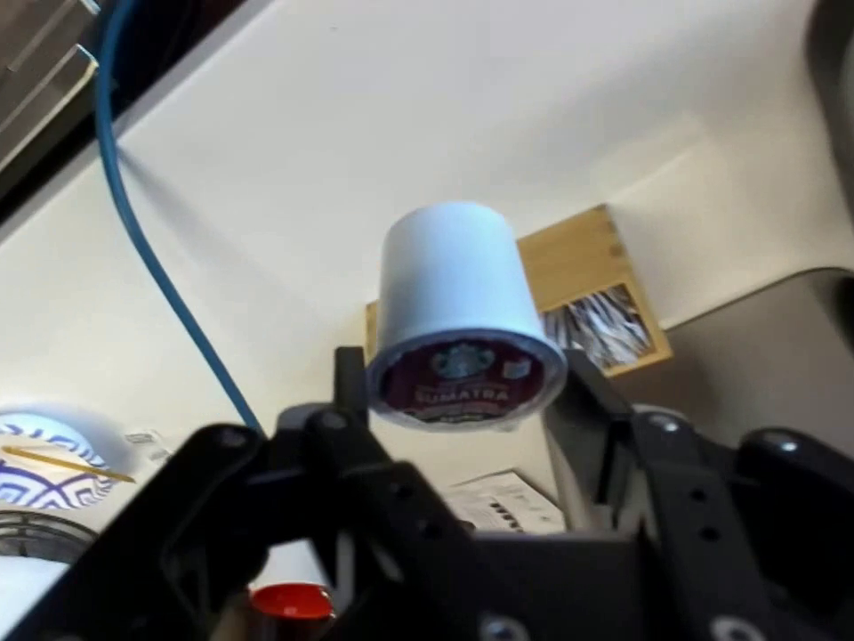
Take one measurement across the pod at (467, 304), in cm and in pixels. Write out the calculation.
True size ≈ 6.1 cm
Edges: (467, 202), (467, 430)
Size in the image = 430 − 202 = 228 px
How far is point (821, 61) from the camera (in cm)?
32.5
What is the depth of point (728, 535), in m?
0.088
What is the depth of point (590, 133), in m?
0.374
